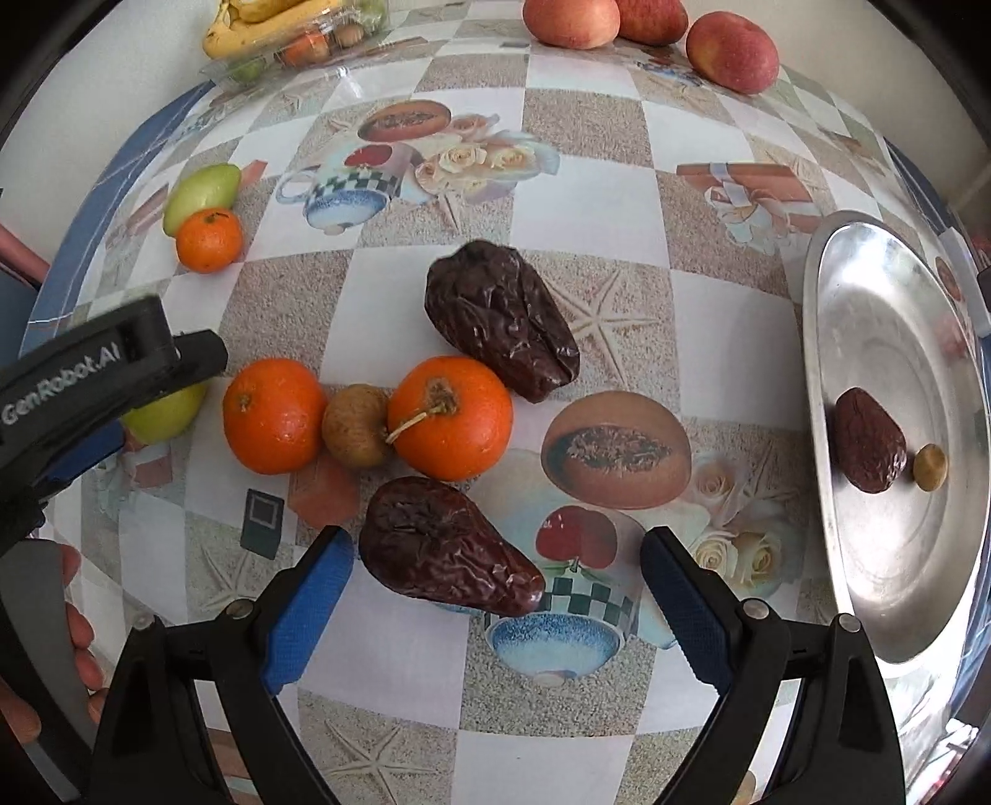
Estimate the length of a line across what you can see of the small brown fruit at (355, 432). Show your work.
Physical size ≈ 2.5 cm
Edge pixels: (353, 384), (357, 469)
Size in the image = √((357 - 353)² + (469 - 384)²) = 85 px
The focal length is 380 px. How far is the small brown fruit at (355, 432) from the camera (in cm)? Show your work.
Depth = focal length · physical size / size in the image = 380 · 2.5 / 85 = 11.2 cm
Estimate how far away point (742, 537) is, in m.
0.11
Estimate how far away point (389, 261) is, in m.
0.14
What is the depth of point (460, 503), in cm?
10.0
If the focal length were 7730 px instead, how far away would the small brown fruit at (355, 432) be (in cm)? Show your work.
Depth = focal length · physical size / size in the image = 7730 · 2.5 / 85 = 227.4 cm
